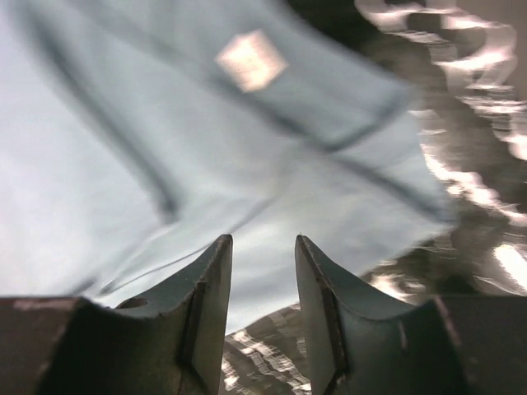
Does the cloth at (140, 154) lie left or right of the jaws?
Answer: Left!
how far away is the cloth from the camera in this shot
Roughly is fine.
Answer: The cloth sits about 23 cm away.
